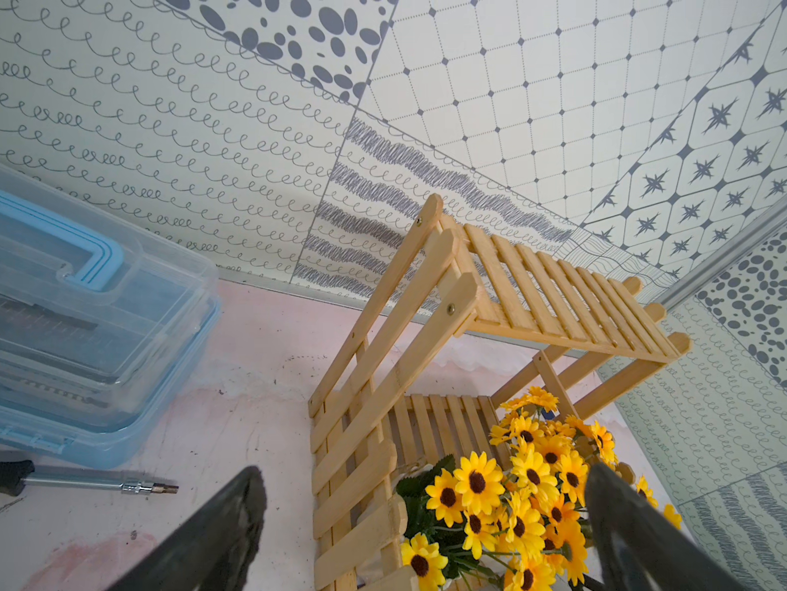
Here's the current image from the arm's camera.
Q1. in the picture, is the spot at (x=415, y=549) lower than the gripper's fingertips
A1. yes

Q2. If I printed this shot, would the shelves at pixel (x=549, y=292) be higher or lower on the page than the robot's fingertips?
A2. higher

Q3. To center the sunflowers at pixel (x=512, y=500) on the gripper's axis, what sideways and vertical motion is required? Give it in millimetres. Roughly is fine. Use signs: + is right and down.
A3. (61, 140)

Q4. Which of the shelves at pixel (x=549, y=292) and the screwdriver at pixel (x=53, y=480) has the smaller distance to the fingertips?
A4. shelves

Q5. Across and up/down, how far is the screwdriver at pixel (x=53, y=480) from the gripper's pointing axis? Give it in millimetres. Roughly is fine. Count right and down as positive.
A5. (-282, 147)

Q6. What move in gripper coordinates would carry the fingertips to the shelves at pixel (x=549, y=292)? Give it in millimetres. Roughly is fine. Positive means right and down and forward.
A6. (101, 35, 182)

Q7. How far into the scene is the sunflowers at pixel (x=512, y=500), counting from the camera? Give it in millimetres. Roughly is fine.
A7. 237

